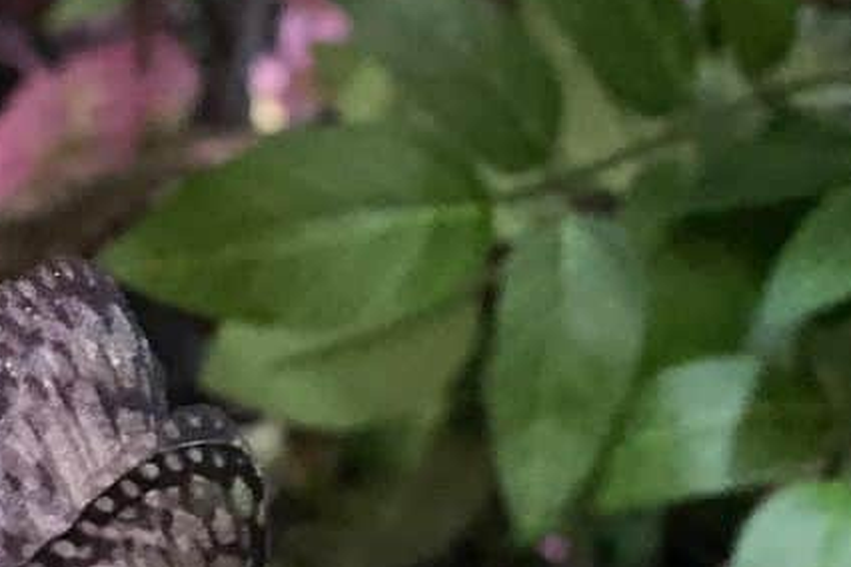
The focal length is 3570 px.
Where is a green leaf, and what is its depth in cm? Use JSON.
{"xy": [312, 230], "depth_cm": 66.2}
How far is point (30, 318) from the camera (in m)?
0.429
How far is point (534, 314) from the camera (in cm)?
66.0
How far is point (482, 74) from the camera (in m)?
0.682
